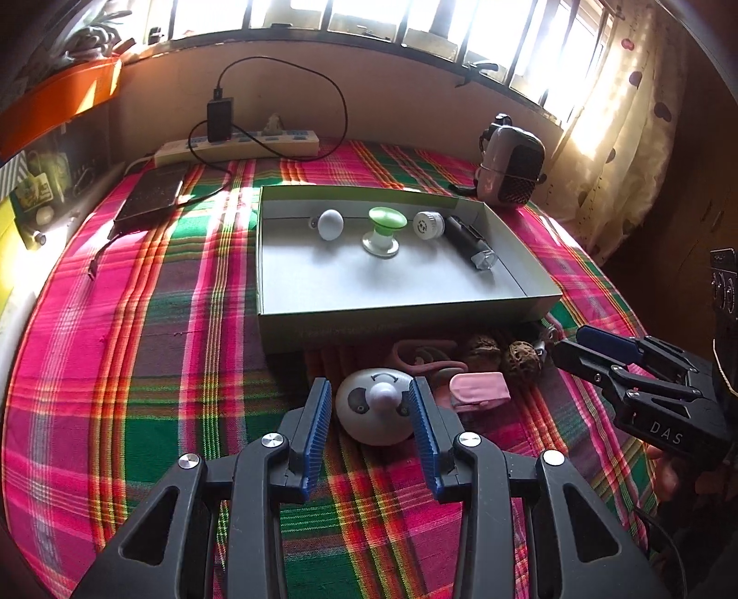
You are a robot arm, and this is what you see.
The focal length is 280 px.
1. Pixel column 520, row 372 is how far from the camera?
164 millimetres
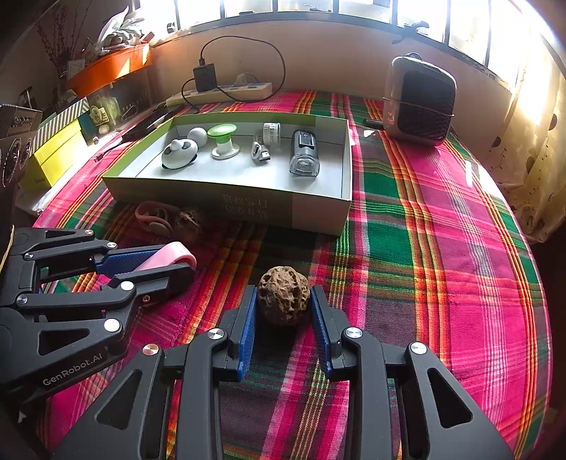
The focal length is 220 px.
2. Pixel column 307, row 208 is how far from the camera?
141 millimetres
